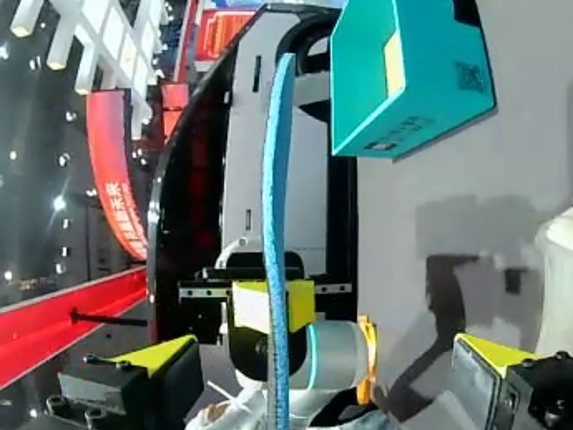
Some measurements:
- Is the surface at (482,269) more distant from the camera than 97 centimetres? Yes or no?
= No
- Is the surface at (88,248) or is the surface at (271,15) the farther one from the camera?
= surface at (88,248)
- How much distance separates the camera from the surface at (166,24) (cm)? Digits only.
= 693
